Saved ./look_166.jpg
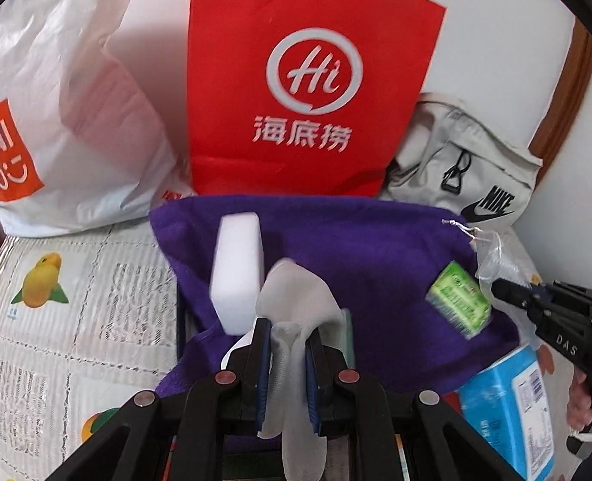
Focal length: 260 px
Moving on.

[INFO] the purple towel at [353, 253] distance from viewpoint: 27.2 centimetres
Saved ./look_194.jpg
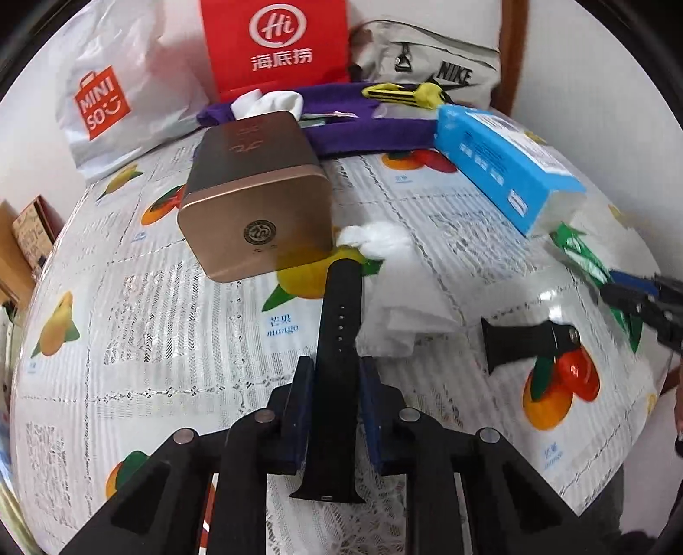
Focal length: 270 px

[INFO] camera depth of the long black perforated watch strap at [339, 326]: 13.1 centimetres
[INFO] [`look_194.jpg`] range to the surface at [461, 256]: 17.2 centimetres
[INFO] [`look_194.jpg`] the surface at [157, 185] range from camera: 24.0 centimetres
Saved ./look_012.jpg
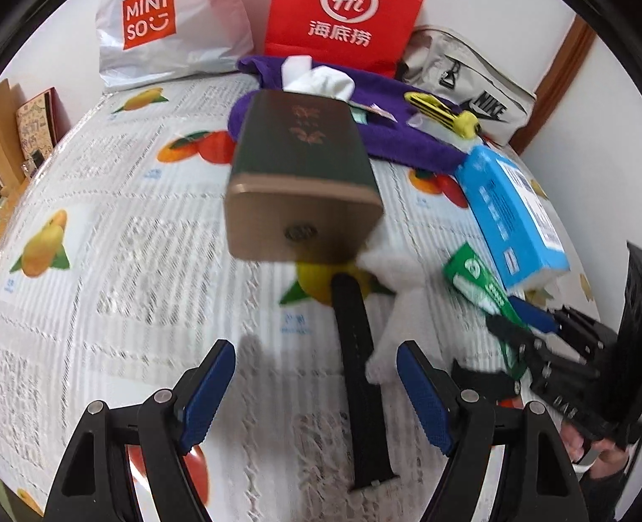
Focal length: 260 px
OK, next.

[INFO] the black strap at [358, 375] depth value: 13.1 centimetres
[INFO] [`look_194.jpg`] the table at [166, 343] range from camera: 12.8 centimetres
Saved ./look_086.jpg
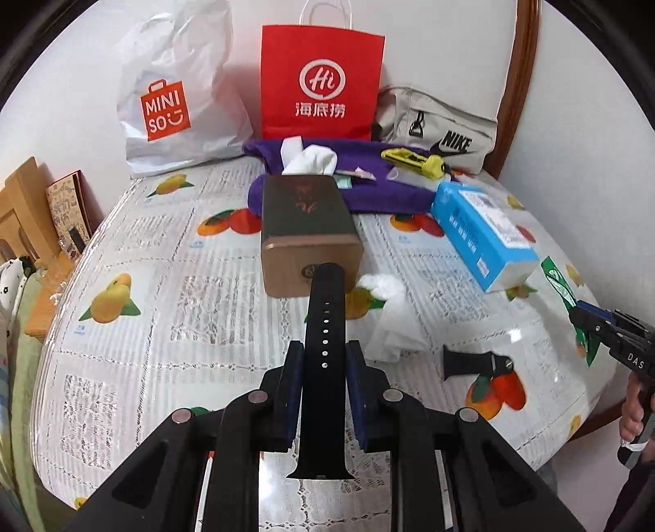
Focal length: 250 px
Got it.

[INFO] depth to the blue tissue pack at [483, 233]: 24.2 centimetres
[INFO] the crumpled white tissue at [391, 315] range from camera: 20.3 centimetres
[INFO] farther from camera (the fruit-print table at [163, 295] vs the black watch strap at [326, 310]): the fruit-print table
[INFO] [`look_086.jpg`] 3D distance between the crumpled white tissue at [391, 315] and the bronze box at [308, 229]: 9.7 centimetres
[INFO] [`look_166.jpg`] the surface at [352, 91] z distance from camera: 21.5 centimetres
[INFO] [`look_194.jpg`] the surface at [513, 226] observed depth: 19.8 centimetres
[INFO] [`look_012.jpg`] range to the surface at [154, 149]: 19.1 centimetres
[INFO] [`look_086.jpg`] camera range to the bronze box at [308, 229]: 19.3 centimetres
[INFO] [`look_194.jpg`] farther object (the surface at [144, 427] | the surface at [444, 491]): the surface at [144, 427]
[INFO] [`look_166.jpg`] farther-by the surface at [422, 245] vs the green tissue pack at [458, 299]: 7.5 centimetres
